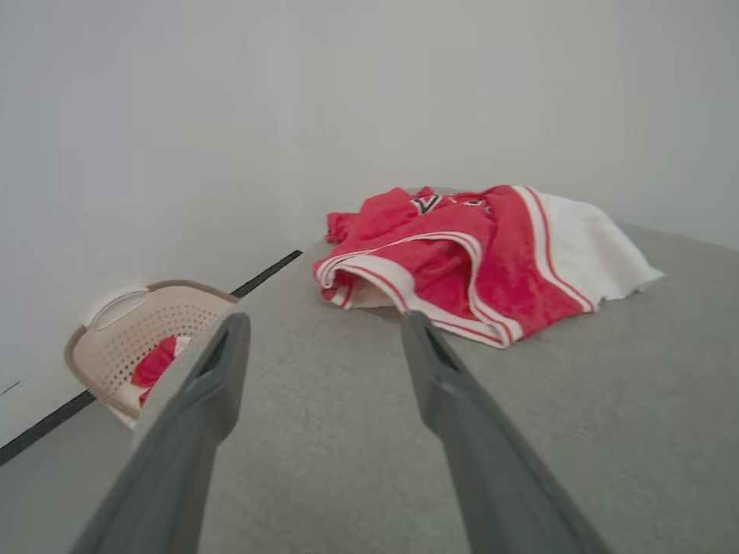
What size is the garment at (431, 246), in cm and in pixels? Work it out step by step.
Real size ≈ 28.4 cm
Edges: (327, 220), (626, 295)
Size in the image = √((626 - 327)² + (295 - 220)²) = 308 px
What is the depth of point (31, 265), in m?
0.566
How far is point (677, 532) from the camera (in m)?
0.177
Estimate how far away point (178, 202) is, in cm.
72.6
